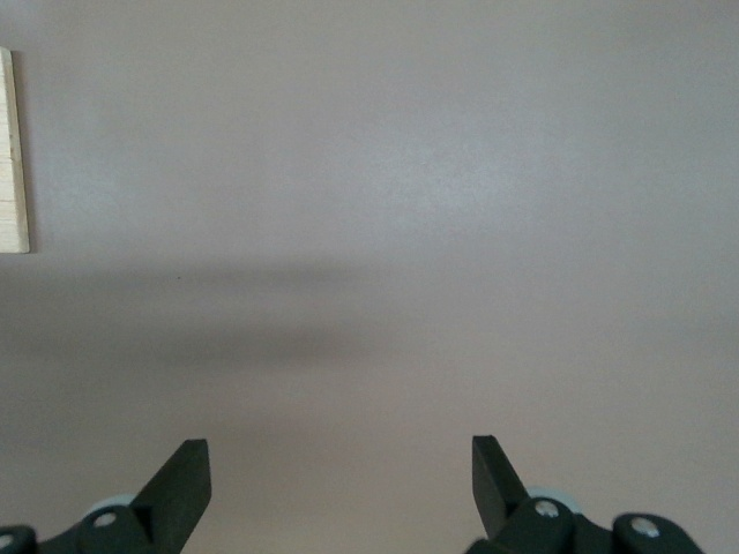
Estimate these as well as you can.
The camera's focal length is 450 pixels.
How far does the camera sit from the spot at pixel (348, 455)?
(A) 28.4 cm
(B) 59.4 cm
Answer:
B
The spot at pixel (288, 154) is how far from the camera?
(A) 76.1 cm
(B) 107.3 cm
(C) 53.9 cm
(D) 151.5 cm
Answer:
C
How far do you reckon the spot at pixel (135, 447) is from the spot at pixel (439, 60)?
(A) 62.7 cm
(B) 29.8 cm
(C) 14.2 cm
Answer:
A
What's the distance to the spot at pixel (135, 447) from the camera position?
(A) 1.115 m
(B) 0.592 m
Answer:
B
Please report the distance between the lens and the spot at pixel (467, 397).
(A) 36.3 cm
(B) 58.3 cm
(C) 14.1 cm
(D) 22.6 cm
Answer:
B
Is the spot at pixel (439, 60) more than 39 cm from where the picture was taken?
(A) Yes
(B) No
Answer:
A
